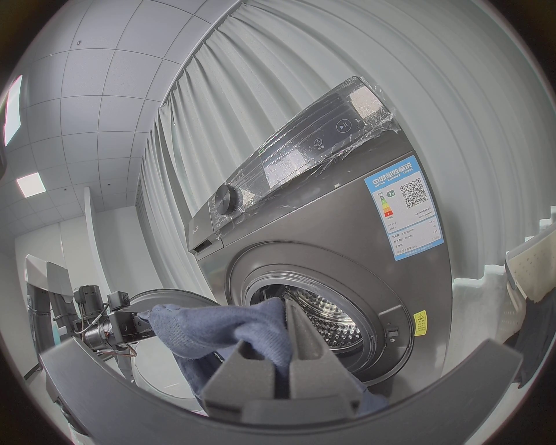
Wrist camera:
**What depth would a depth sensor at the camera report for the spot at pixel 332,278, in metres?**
0.223

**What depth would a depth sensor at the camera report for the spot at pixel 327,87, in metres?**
0.587

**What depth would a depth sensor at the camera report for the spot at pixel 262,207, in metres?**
0.250

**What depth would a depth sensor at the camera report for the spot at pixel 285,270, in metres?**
0.273

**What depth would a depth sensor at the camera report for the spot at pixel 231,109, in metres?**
0.959

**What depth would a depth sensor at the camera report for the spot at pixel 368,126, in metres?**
0.136

